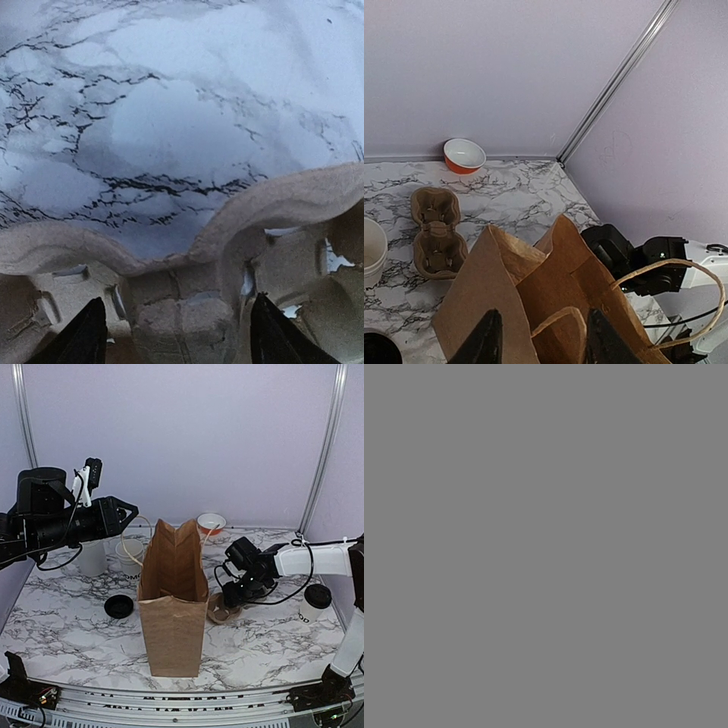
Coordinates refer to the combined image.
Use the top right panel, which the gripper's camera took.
(1) how far is the pulp carrier seen at (435, 235) away from the gripper tips
(Unit: centimeters)
Solution: 42.1 cm.
